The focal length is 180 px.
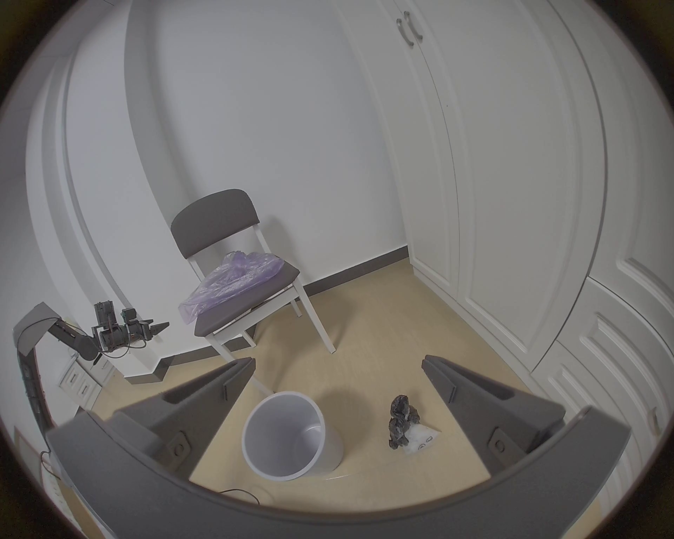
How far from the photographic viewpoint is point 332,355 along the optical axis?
2.515ft

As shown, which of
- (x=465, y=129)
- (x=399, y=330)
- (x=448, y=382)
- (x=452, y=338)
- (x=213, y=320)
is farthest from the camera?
(x=399, y=330)

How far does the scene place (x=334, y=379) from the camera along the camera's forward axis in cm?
66.0

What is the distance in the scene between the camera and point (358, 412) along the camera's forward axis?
0.52 metres

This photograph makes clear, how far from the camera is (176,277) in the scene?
2.367ft

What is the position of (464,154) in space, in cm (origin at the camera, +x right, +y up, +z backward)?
(33.7, 30.4, -37.0)

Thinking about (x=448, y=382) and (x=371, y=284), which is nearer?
(x=448, y=382)

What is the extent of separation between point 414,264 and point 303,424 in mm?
901

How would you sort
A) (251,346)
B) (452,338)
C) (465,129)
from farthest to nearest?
(251,346), (452,338), (465,129)

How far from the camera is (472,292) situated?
554 millimetres

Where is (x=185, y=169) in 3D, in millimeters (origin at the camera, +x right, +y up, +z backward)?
(-835, 554, -740)

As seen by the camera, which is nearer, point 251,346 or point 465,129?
point 465,129

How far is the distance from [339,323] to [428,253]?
1.827 feet

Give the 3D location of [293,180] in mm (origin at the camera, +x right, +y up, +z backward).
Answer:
(-231, 480, -901)

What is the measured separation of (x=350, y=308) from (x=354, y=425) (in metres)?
0.59

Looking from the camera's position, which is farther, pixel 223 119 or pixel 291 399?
pixel 223 119

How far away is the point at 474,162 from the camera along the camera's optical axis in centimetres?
35.4

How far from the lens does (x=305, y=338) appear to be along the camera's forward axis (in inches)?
35.53

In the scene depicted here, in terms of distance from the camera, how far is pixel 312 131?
0.81m

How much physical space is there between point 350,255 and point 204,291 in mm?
833

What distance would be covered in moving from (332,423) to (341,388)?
0.14m

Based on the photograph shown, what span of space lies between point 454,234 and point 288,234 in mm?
830

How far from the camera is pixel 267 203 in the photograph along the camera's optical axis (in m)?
0.93
